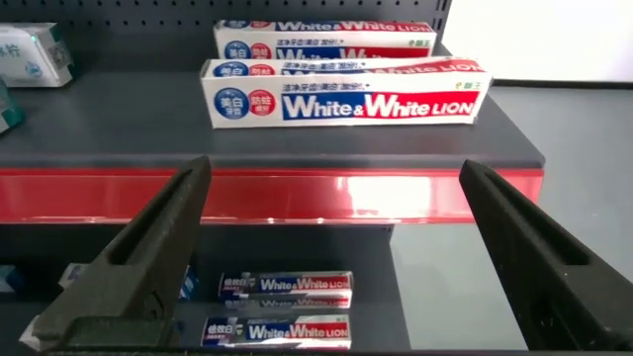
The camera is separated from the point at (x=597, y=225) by 124.6 cm.
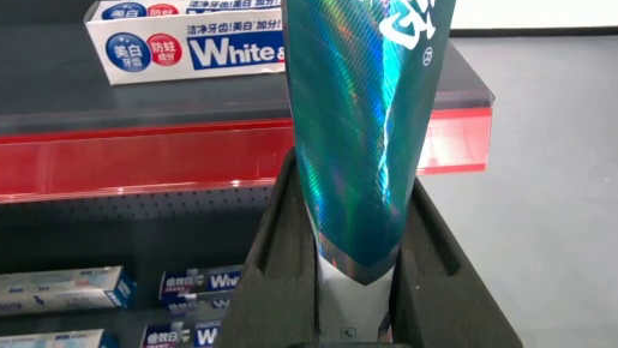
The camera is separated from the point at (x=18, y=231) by 73.4 cm.
